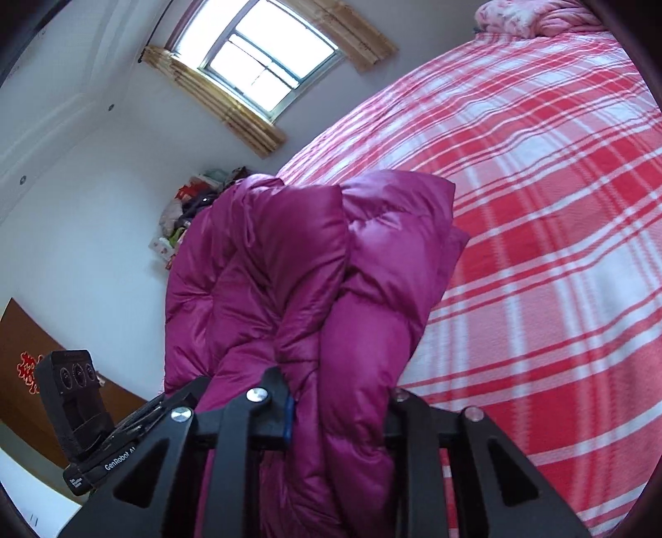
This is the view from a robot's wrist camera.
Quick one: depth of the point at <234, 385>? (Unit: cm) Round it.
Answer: 12 cm
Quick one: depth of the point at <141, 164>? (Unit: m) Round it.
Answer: 2.00 m
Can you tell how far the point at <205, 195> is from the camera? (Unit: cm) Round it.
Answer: 210 cm
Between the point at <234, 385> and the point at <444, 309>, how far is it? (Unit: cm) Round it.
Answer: 14 cm
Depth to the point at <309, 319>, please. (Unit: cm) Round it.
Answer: 10 cm
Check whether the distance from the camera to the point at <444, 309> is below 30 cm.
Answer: Yep
